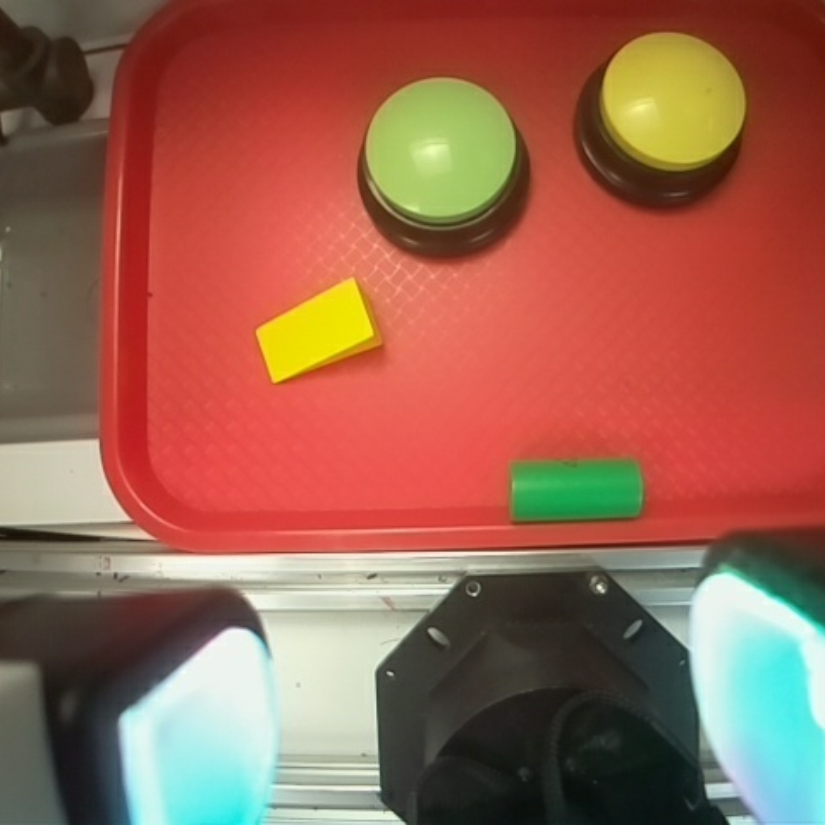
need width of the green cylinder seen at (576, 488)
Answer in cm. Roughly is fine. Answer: About 3cm.
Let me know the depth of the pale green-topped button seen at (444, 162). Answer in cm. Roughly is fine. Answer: About 26cm.
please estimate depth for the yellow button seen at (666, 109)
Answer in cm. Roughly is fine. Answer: About 26cm.
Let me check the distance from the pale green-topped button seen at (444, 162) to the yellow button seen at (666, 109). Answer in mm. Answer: About 108mm.
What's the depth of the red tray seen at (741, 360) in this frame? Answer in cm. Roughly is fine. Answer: About 30cm.
